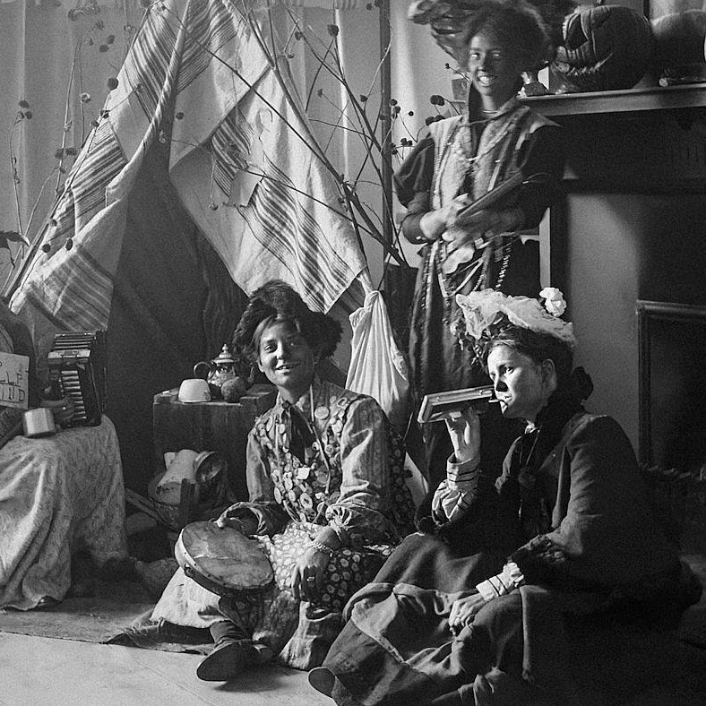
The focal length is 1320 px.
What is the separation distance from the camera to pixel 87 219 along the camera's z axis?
354cm

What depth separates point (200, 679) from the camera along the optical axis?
2644 mm

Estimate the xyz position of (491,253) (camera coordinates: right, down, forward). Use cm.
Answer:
(31, -22, 295)

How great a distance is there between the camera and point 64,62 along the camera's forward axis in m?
3.97

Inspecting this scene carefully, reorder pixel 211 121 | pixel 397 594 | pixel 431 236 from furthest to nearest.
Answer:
pixel 211 121 → pixel 431 236 → pixel 397 594

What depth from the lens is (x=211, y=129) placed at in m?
3.56

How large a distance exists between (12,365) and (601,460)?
1.58 m

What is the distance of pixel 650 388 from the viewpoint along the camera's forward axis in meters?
2.83

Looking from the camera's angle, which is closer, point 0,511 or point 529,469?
point 529,469

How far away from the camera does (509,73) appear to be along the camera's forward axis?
286 cm

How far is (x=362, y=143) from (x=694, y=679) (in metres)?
1.93

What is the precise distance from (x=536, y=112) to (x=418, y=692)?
1.24 m

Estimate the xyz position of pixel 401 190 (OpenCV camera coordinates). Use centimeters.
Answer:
(11, -38, 310)

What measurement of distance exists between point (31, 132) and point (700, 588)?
7.92ft

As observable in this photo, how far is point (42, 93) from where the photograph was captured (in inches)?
156

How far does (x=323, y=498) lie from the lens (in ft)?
9.25

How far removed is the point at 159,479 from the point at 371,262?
932 millimetres

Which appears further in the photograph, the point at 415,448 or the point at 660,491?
the point at 415,448

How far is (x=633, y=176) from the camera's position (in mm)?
2767

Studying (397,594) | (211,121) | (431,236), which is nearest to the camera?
(397,594)

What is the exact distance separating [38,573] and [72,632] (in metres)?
0.26

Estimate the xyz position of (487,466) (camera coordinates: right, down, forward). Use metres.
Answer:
(0.27, 0.22, 2.62)

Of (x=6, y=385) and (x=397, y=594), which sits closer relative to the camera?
(x=397, y=594)
